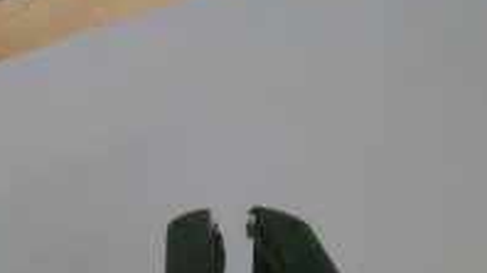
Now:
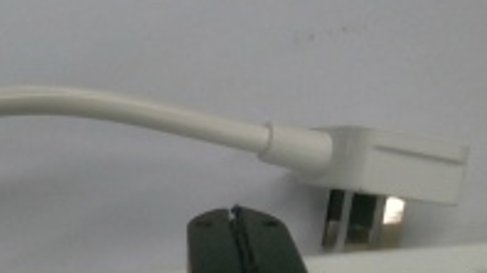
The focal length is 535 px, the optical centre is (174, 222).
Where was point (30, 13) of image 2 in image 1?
[45, 203]
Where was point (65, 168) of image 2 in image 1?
out of view
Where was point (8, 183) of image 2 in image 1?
out of view
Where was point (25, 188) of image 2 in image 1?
out of view
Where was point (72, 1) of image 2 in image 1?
[78, 191]
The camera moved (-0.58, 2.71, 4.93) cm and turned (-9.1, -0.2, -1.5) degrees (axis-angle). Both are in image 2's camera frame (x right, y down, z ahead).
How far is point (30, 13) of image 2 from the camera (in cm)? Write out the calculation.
Match in image 1: (45, 203)
Lens distortion: small
With the camera's turn undone = (45, 203) rotated by (9.1, 0.2, 1.5) degrees = (46, 113)
Shift in y = 113 - 13 = 100 px
Pixels from centre = 113 - 222 = -109 px
Depth = (focal length * move down - pixels from centre * move ahead) / shift = (535 * 2.71 - (-109) * 4.93) / 100 = (1449.85 - (-537.37)) / 100 = 1987.22 / 100 = 19.9 cm
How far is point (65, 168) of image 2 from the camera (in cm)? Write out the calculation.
Match in image 1: out of view, so can't triangulate
Depth by eye ≈ 16.3 cm
